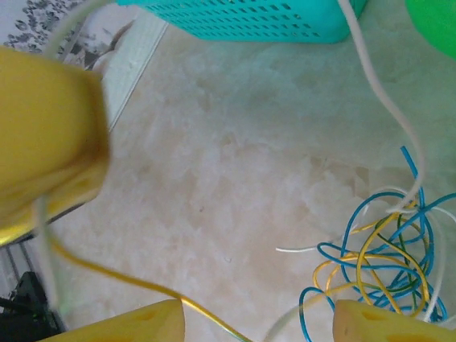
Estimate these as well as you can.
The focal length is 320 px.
Input: Required end-effector translation to the teal basket at pixel 249,20 (m)? Tell me briefly.
Output: 0.006 meters left, 0.090 meters up and 0.222 meters forward to reach the teal basket at pixel 249,20.
